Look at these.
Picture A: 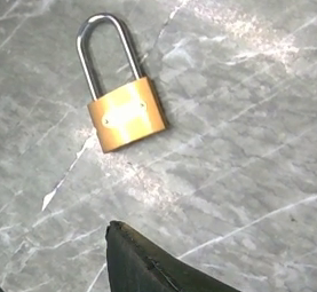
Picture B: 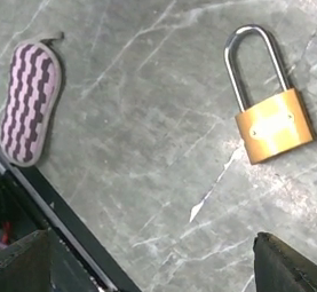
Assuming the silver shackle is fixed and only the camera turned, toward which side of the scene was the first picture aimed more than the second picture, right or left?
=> right
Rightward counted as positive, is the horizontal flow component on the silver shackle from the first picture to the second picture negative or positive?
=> positive
